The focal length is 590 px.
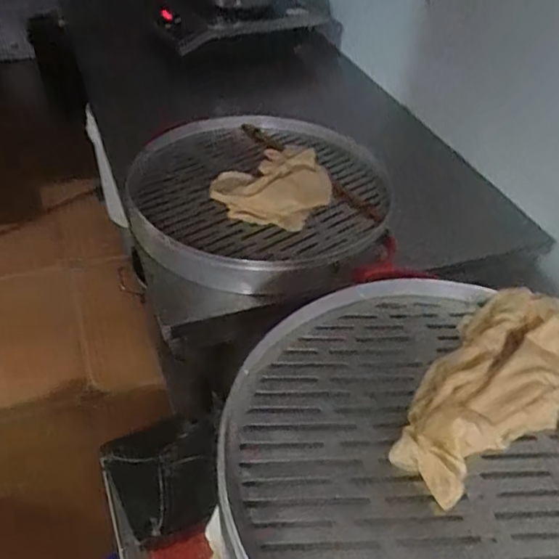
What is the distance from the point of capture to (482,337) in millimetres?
646

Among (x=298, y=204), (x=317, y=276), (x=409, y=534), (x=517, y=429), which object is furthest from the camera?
(x=298, y=204)

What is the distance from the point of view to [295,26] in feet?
5.976

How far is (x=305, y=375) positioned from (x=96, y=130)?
3.836 feet

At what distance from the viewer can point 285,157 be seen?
3.537 ft

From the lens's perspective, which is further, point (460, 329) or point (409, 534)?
point (460, 329)

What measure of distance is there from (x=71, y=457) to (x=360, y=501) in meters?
1.295

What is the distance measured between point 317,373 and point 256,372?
0.215ft

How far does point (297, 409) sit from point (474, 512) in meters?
0.184

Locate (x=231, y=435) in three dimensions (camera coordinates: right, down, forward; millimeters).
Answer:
(-44, 143, 539)

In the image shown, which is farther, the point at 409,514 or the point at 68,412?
the point at 68,412

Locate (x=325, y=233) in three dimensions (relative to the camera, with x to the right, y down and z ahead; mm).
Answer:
(76, -76, 961)

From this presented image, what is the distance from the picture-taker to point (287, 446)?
553mm

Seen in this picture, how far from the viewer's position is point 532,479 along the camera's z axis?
20.95 inches

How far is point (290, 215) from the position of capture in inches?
39.49

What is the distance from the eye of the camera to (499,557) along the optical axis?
0.475m

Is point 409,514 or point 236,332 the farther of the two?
point 236,332

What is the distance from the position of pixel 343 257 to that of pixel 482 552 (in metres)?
0.517

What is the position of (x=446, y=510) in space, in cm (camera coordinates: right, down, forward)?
(14.3, 19.8, 50.2)

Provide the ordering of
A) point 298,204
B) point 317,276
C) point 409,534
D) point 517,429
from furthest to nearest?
point 298,204 > point 317,276 > point 517,429 > point 409,534

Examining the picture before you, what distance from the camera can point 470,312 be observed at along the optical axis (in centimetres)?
69.1

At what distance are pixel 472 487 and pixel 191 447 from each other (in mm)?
392

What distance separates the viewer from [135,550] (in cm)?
72.0
